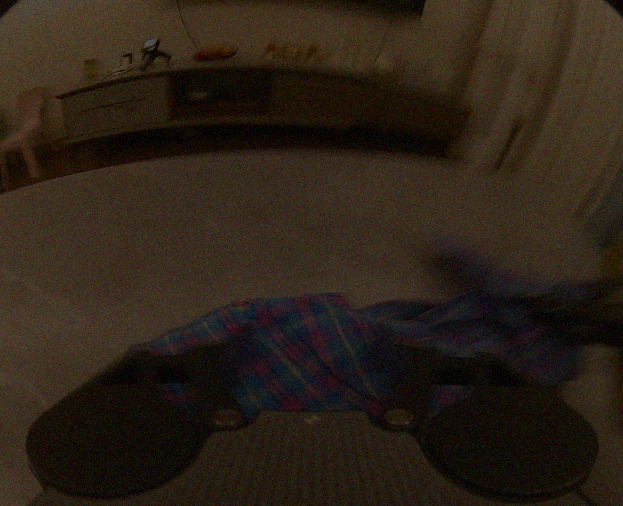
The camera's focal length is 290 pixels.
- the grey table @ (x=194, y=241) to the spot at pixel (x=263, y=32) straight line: 1.45 meters
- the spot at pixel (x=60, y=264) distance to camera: 0.22 meters
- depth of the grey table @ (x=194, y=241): 0.26 meters
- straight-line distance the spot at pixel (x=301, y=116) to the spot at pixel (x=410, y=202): 1.10 meters
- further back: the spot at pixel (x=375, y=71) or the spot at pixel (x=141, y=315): the spot at pixel (x=375, y=71)
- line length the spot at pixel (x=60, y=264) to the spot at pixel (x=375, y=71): 1.58 meters
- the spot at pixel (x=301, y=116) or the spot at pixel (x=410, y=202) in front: the spot at pixel (x=410, y=202)
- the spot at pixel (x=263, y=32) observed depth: 1.12 meters
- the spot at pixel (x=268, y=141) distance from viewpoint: 1.33 meters
